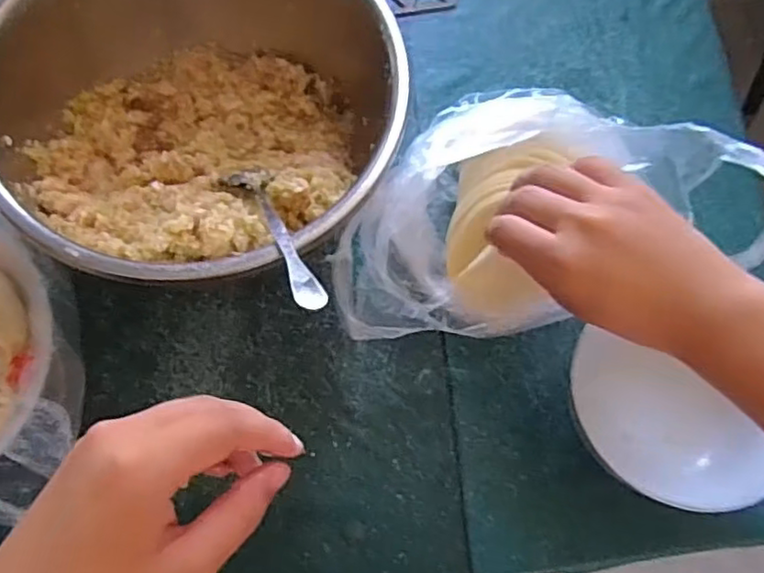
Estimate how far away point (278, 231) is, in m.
0.35
